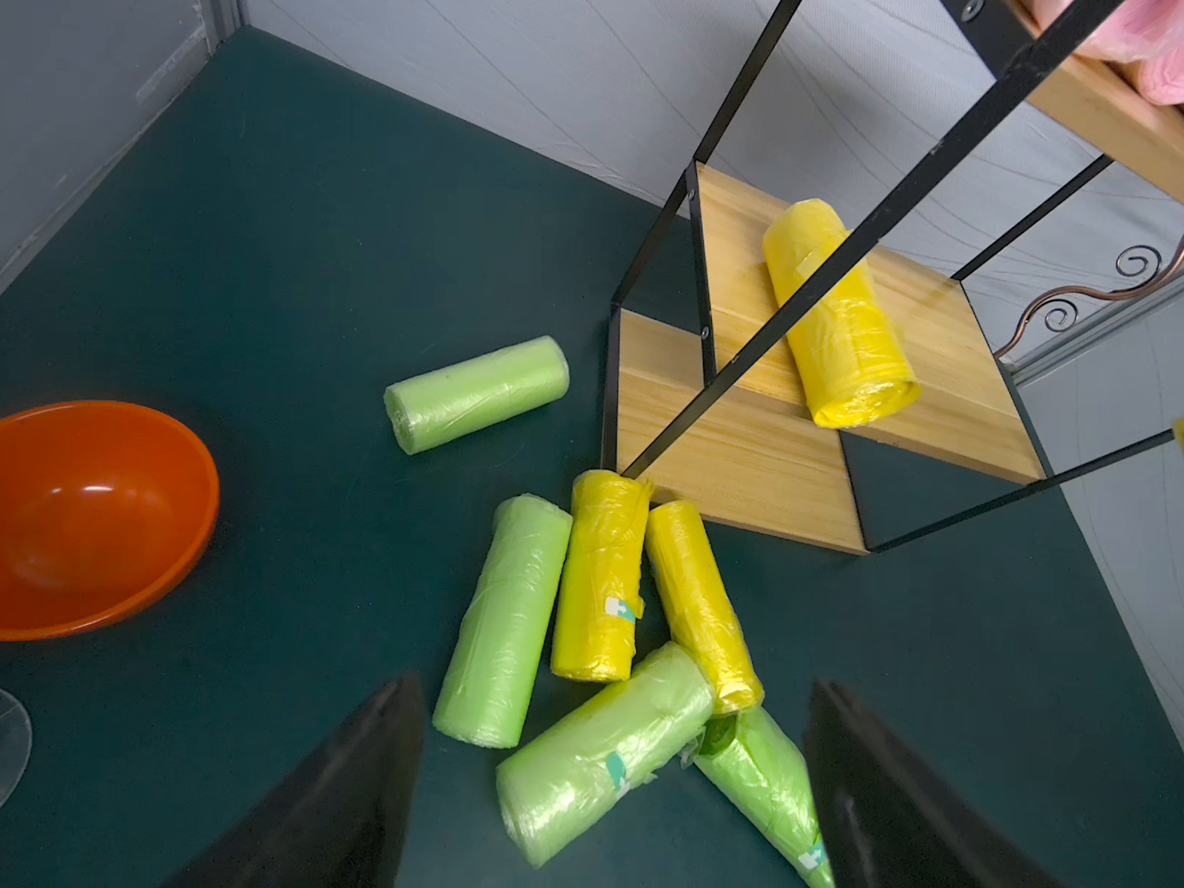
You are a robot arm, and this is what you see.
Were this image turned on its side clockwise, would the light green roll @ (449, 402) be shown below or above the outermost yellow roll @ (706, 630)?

above

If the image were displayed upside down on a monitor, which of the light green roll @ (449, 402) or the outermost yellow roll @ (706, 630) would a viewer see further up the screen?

the outermost yellow roll

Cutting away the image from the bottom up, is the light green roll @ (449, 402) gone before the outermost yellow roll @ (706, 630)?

no

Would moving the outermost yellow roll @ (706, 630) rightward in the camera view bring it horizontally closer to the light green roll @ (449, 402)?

no

